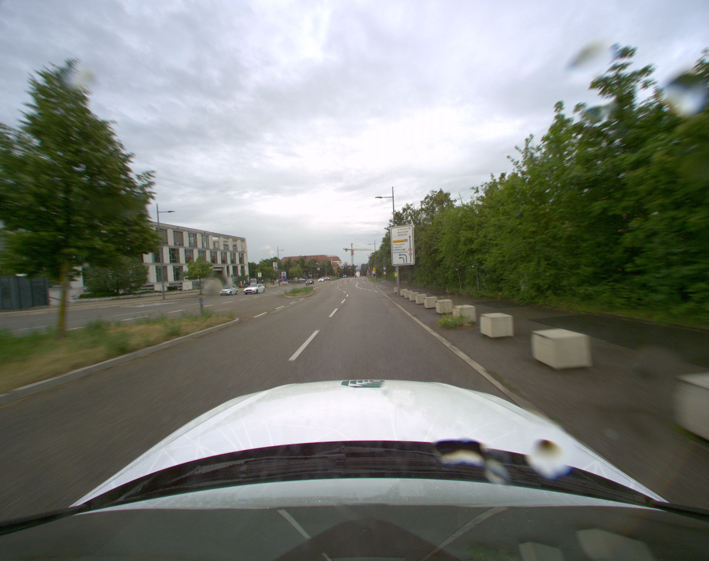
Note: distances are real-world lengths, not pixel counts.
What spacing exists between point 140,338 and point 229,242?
80.9 meters

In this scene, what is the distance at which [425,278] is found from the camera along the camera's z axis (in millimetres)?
28982

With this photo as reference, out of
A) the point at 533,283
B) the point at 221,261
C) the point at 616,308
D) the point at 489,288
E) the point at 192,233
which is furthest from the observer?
the point at 221,261

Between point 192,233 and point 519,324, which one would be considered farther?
point 192,233

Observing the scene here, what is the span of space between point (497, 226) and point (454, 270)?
7.05 meters

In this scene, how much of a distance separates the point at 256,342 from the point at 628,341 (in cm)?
765

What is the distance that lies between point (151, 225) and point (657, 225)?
45.8 feet

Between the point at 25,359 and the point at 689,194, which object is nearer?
the point at 25,359

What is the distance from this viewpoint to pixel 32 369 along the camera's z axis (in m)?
4.23

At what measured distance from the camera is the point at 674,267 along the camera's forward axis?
5761mm

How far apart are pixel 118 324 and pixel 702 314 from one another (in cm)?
1571

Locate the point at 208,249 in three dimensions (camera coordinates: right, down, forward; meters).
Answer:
(-39.91, -7.71, 69.96)

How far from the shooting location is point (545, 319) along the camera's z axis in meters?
7.38

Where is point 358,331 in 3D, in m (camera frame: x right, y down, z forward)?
(-0.02, 1.46, 7.48)

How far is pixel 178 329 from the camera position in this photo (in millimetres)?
7083

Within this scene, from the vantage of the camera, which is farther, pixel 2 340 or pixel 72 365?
pixel 2 340

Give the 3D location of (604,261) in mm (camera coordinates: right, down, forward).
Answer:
(8135, -584, 8819)

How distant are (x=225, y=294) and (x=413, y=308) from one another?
1323 inches

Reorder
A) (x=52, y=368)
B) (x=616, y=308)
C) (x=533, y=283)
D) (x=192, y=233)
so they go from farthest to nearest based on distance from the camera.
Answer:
(x=192, y=233), (x=533, y=283), (x=616, y=308), (x=52, y=368)

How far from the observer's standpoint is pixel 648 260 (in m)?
6.46

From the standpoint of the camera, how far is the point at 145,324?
9.24m

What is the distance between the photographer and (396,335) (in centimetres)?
694

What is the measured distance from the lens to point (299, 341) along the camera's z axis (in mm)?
6605
